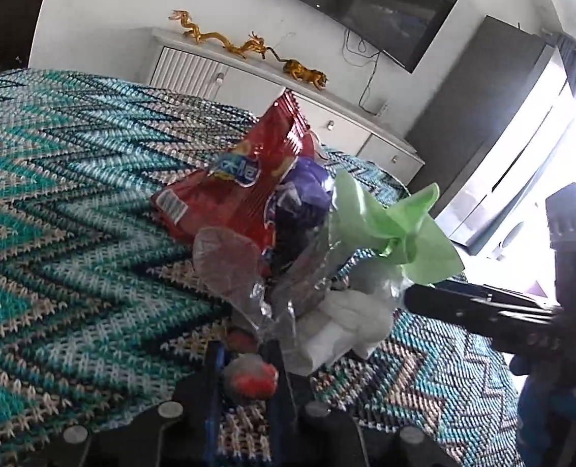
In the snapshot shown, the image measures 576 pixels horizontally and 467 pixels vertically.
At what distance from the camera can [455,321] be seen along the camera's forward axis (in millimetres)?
161

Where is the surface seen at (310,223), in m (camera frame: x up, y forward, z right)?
(0.005, 0.158, 0.011)

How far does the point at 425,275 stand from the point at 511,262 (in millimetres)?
4111

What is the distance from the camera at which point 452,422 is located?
16.7 centimetres

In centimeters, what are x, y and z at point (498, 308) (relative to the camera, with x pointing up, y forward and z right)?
(-3.9, 14.9, 12.5)

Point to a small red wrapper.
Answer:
[251,379]

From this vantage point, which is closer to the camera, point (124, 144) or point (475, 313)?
point (475, 313)

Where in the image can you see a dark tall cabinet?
[487, 94]

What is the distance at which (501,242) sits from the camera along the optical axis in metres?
2.772

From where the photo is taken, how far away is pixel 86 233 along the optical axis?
130 millimetres

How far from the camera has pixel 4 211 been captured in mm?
110

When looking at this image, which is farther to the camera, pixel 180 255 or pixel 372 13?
pixel 372 13

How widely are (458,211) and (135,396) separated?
2301 mm

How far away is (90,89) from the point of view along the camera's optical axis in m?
0.234

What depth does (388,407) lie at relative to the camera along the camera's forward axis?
150 mm

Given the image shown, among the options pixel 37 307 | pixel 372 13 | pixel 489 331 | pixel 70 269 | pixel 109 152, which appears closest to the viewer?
pixel 37 307

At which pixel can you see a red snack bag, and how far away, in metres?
[243, 190], 0.141 metres

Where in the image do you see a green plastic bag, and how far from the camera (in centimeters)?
[396,231], 16.7 centimeters

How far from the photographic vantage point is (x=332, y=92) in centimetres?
170.6

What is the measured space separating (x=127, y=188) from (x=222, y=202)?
0.069 meters

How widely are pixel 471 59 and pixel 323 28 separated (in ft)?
3.837
